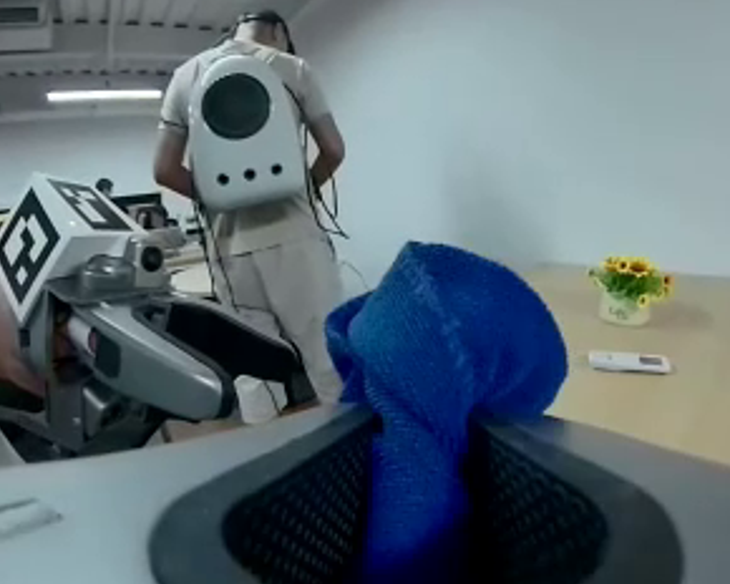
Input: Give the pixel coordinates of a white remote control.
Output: (630,366)
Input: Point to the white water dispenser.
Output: I can't find the white water dispenser in this picture.
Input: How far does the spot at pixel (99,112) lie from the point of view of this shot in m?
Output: Roughly 3.20 metres.
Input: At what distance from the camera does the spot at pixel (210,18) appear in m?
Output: About 2.93 metres.
